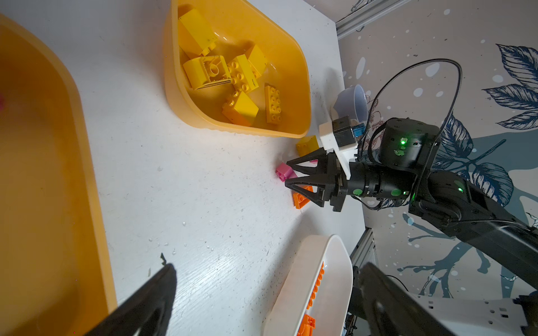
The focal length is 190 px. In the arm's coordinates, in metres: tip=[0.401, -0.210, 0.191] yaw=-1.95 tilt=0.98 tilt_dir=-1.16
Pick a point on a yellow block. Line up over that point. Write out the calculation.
Yellow block: at (197, 36)
Spot straight below the gripper: (153, 231)
Gap right in the image ≈ 0.016 m
Gap up in the image ≈ 0.215 m
Image right, in the arm's axes = (cos(yaw), sin(yaw)) = (cos(-1.95), sin(-1.95)) = (-0.370, -0.929)
Image up, in the arm's axes = (-sin(yaw), cos(yaw)) = (0.929, -0.370)
Move = gap right × image right + gap up × image up = 0.016 × (-0.370, -0.929) + 0.215 × (0.929, -0.370) = (0.194, -0.094) m
Target = tip + move = (0.401, -0.210) + (0.194, -0.094) = (0.595, -0.304) m
Distance to move = √(0.194² + (-0.094)²) = 0.216 m
Lined up before moving (within 0.02 m)? 0.216 ≥ 0.02, so no
